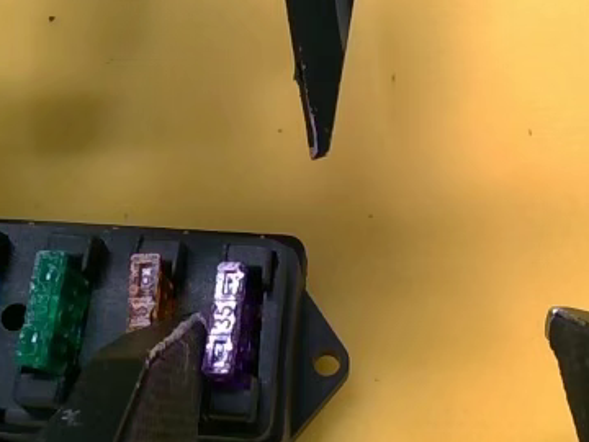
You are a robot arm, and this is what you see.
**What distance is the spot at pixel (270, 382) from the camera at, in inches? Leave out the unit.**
4.3

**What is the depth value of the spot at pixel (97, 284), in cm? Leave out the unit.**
11.8

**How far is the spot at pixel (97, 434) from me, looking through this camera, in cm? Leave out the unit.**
6.5

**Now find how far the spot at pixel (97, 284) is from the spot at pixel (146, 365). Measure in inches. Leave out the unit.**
1.9

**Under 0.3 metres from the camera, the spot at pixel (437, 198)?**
yep

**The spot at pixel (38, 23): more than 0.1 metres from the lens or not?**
yep

